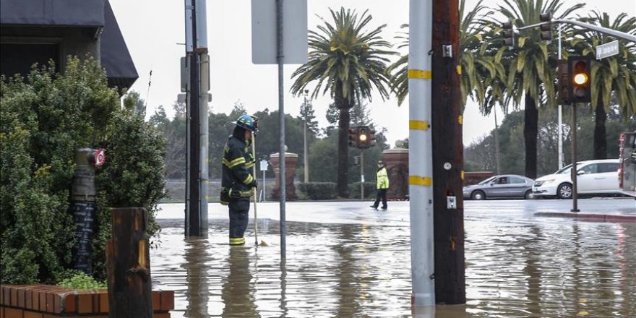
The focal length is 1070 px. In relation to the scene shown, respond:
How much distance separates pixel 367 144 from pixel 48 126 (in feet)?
139

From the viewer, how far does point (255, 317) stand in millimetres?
7754

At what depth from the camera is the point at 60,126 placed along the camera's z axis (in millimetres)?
7199

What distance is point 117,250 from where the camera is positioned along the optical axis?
523cm

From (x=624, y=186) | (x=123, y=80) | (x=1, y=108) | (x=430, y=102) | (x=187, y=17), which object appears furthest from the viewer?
(x=624, y=186)

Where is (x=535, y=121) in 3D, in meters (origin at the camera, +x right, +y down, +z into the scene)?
(11.44, -1.99, 56.31)

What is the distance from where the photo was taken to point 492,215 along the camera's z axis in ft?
89.0

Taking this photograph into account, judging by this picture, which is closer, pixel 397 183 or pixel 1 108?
pixel 1 108

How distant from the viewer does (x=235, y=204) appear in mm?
15156

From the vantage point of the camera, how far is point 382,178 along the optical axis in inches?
1366

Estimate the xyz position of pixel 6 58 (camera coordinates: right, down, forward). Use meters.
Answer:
(-2.98, -0.96, 10.24)

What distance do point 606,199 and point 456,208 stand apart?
3088 centimetres

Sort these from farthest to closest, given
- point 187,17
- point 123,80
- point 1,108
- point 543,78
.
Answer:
point 543,78 → point 187,17 → point 123,80 → point 1,108

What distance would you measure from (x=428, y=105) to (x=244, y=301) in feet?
7.12

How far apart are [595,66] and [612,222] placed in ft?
99.5

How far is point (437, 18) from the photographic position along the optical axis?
8.32 meters

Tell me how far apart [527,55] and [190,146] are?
37435 mm

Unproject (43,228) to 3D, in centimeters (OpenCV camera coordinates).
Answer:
(-176, 44, 688)

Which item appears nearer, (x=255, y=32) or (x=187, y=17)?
(x=255, y=32)

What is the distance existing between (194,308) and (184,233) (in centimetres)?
1090

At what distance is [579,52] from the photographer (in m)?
56.4

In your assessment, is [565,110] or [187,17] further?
[565,110]

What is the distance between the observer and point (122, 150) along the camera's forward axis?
7691mm
